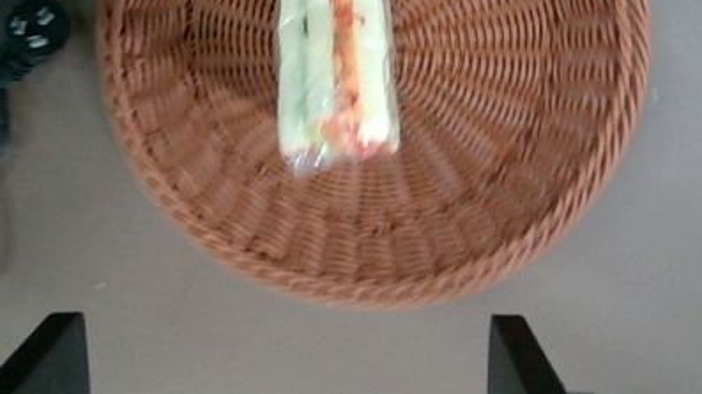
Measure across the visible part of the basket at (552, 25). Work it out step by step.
Actual size ~ 29.2 cm
Edge pixels: (98, 34), (649, 34)
Size in the image = 649 - 98 = 551 px
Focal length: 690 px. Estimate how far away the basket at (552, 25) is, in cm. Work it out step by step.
Distance = focal length * actual size / size in the image = 690 * 29.2 / 551 = 36.6 cm
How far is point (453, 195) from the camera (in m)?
0.417
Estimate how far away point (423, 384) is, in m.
0.471
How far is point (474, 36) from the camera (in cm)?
39.6
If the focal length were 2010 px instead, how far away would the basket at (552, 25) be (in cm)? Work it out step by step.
Distance = focal length * actual size / size in the image = 2010 * 29.2 / 551 = 106.5 cm
